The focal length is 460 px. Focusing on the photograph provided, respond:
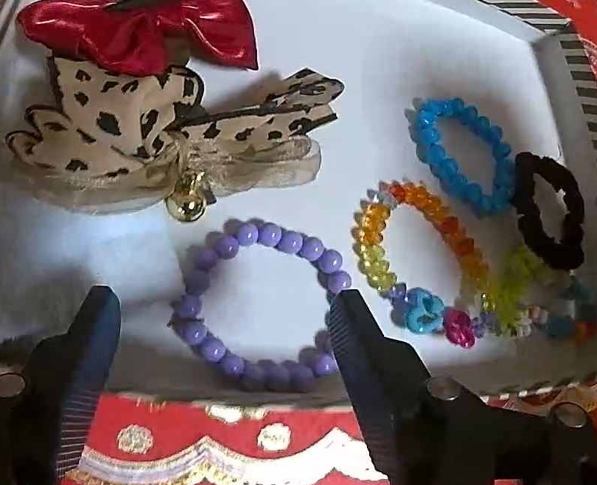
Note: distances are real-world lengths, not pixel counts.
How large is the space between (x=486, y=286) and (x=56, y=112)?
0.19 metres

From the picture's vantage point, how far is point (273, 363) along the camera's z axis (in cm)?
16.9

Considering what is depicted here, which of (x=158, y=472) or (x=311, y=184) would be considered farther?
(x=311, y=184)

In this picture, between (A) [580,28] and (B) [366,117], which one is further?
(A) [580,28]

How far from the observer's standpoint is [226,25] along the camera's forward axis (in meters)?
0.17

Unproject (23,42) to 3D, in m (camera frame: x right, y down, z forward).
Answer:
(-0.118, -0.086, 0.160)

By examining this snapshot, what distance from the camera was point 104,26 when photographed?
135 millimetres

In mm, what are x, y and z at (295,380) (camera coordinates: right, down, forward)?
(0, 52, 169)

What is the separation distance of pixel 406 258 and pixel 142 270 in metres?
0.11

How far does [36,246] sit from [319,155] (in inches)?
4.38

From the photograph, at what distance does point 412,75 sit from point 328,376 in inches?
6.15

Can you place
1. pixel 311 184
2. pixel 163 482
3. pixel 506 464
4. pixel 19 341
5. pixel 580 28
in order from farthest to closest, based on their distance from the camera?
pixel 580 28 → pixel 311 184 → pixel 163 482 → pixel 19 341 → pixel 506 464

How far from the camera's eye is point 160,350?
156 mm

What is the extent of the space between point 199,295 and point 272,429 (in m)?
0.06

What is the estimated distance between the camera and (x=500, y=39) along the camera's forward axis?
10.48 inches

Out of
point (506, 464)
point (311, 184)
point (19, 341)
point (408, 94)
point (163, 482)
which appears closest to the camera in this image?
point (506, 464)

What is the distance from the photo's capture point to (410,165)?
212 mm

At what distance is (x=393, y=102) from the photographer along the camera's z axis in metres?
0.22

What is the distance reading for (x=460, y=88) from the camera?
239 mm

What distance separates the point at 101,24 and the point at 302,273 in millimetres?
120

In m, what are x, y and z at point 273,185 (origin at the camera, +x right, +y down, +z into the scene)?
(-0.010, -0.023, 0.183)

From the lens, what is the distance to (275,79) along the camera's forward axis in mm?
199

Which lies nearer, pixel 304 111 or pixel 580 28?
pixel 304 111
